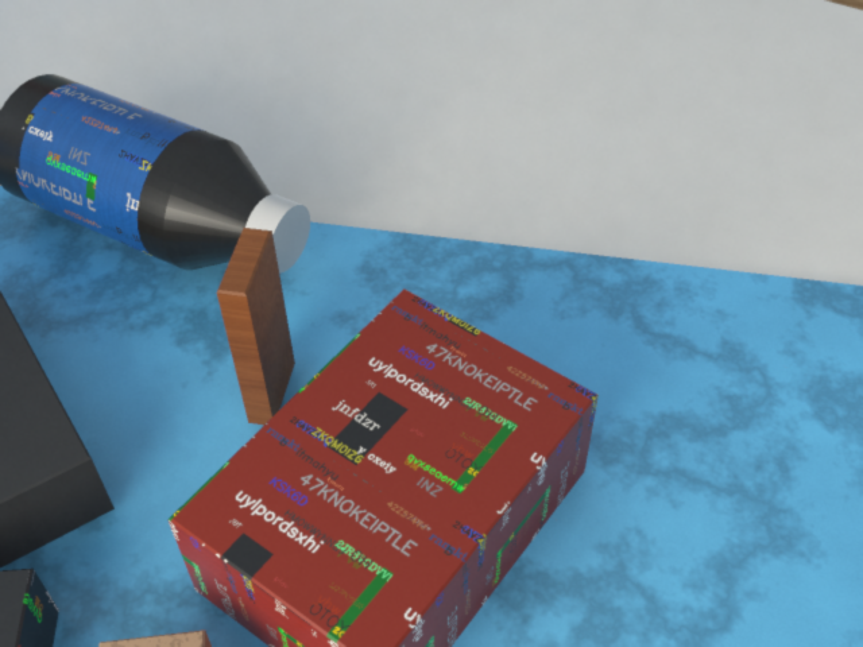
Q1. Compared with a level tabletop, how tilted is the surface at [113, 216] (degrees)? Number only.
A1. 79

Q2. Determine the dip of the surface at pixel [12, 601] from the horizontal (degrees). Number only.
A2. 0

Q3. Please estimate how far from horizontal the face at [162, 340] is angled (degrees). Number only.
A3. 0

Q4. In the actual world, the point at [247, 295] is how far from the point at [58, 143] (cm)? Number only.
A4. 14.5

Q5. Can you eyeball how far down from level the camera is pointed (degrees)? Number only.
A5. 49

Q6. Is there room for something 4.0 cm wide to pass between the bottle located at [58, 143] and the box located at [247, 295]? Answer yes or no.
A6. no

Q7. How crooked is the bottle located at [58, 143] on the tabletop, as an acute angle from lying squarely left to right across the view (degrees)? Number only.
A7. 29

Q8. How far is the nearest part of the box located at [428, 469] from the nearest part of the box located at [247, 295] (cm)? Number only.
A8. 2.4

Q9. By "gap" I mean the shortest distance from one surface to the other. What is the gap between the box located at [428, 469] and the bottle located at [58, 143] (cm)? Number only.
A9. 6.4

